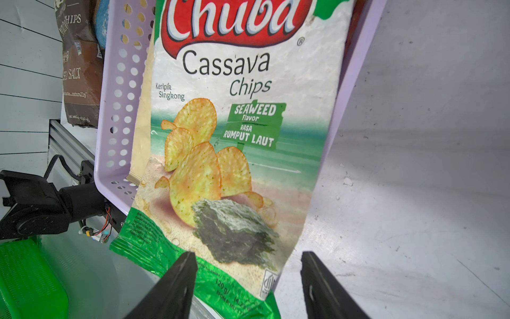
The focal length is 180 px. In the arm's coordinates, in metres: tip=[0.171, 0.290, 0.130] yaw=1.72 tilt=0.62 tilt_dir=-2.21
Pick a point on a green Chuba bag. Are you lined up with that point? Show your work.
Green Chuba bag: at (234, 124)
Going straight down, the gripper lands at: (269, 237)
Error right in the picture ≈ -0.032 m
Error up in the picture ≈ 0.075 m
Picture right, in the arm's axes = (cos(yaw), sin(yaw)) = (cos(1.72), sin(1.72)) = (-0.149, 0.989)
Picture up, in the arm's axes = (-sin(yaw), cos(yaw)) = (-0.989, -0.149)
Move = error right × picture right + error up × picture up = -0.032 × (-0.149, 0.989) + 0.075 × (-0.989, -0.149) = (-0.069, -0.043) m
Goal = tip + move = (0.171, 0.290) + (-0.069, -0.043) = (0.102, 0.247) m
Distance to move = √((-0.069)² + (-0.043)²) = 0.081 m
Lined up (within 0.02 m)? 0.081 ≥ 0.02, so no
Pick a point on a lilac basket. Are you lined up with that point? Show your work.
Lilac basket: at (118, 83)
Going straight down, the gripper lands at: (269, 237)
Error right in the picture ≈ -0.200 m
Error up in the picture ≈ 0.132 m
Picture right, in the arm's axes = (cos(yaw), sin(yaw)) = (cos(1.72), sin(1.72)) = (-0.149, 0.989)
Picture up, in the arm's axes = (-sin(yaw), cos(yaw)) = (-0.989, -0.149)
Move = error right × picture right + error up × picture up = -0.200 × (-0.149, 0.989) + 0.132 × (-0.989, -0.149) = (-0.101, -0.217) m
Goal = tip + move = (0.171, 0.290) + (-0.101, -0.217) = (0.070, 0.073) m
Distance to move = √((-0.101)² + (-0.217)²) = 0.239 m
Lined up (within 0.02 m)? 0.239 ≥ 0.02, so no
